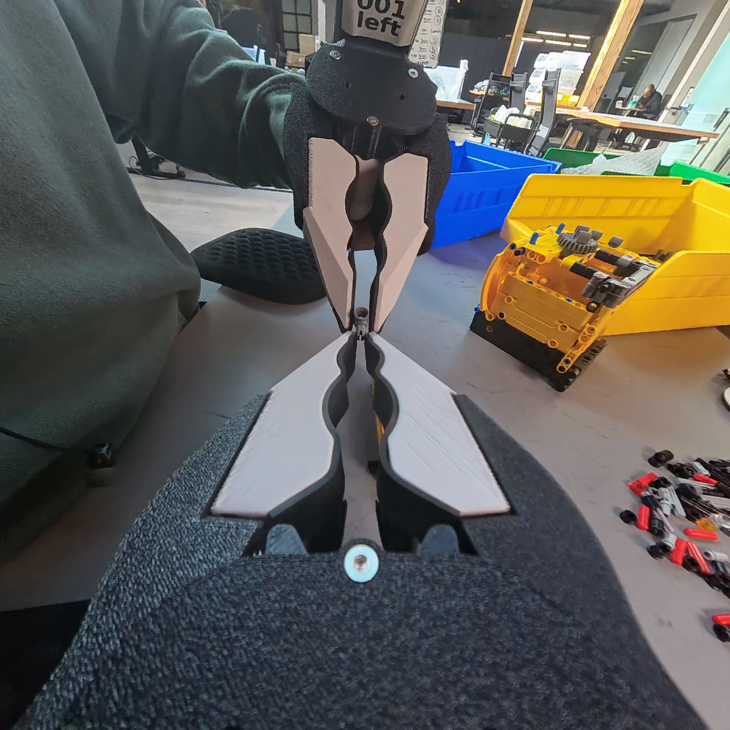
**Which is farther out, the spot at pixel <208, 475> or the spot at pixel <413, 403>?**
The spot at pixel <413, 403> is the farther one.

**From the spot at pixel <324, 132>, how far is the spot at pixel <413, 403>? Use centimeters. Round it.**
15 cm or so.

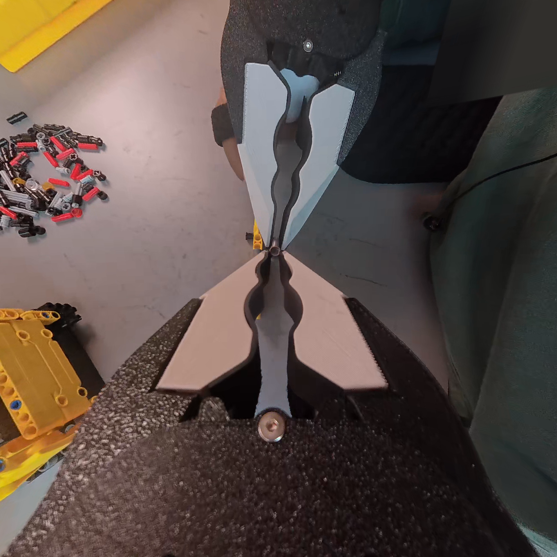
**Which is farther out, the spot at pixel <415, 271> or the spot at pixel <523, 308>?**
The spot at pixel <415, 271> is the farther one.

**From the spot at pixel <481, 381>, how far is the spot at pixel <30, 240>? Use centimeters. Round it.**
39 cm or so.

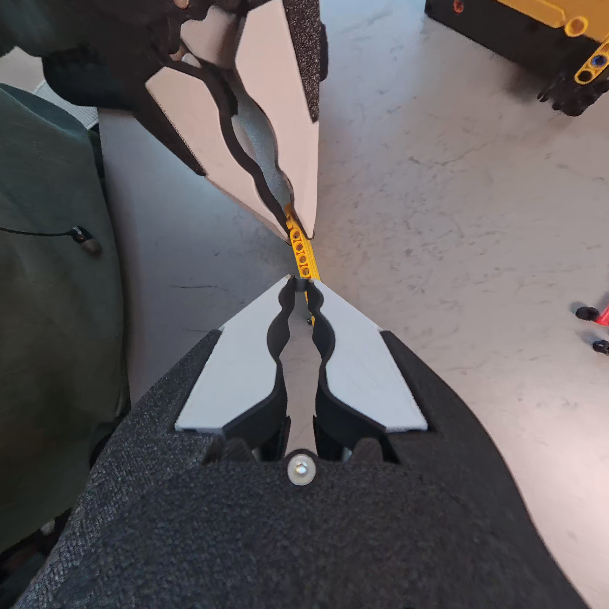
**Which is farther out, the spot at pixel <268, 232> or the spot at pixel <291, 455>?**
The spot at pixel <268, 232> is the farther one.

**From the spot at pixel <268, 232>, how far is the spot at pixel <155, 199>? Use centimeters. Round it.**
11 cm or so.

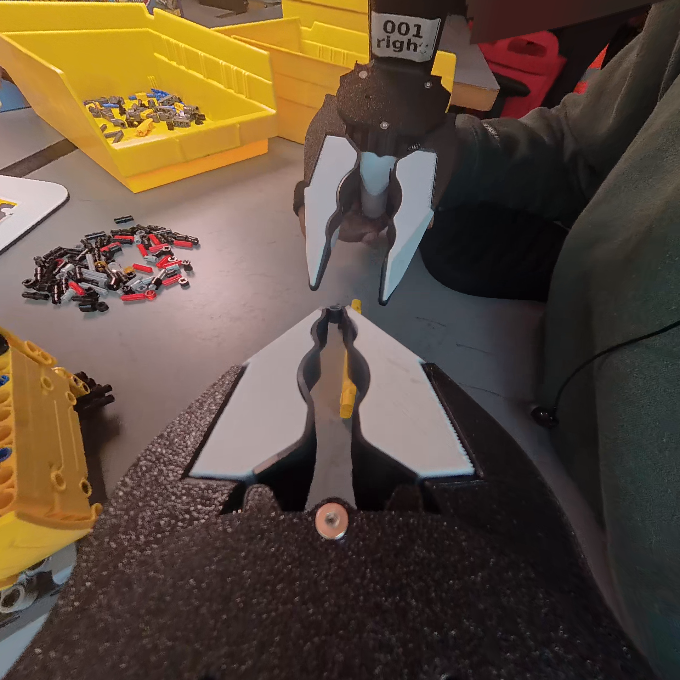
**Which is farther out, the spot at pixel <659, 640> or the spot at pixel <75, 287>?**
The spot at pixel <75, 287> is the farther one.

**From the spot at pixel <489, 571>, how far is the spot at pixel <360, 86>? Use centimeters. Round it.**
25 cm or so.

